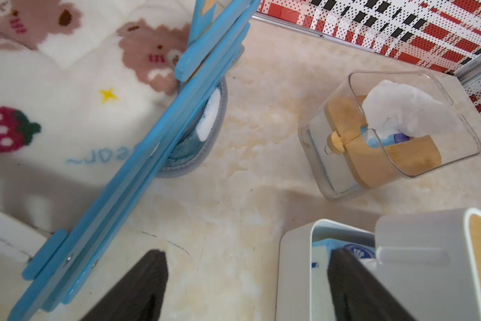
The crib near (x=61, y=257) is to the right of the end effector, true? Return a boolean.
False
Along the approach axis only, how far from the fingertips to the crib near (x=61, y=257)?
11 millimeters.
